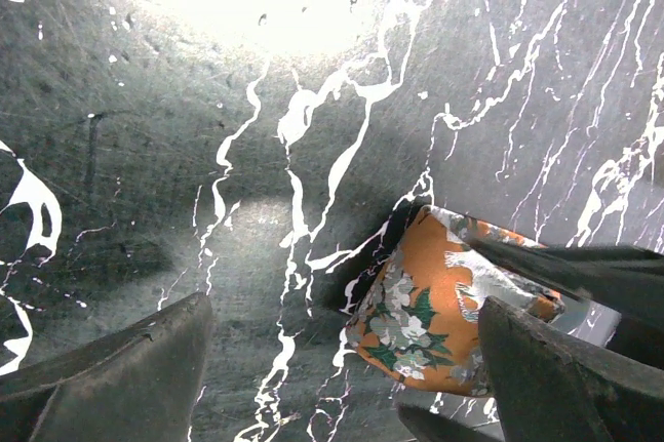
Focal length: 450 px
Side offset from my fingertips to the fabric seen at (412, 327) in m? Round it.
0.03m right.
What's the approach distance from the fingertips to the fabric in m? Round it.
Approximately 0.01m.
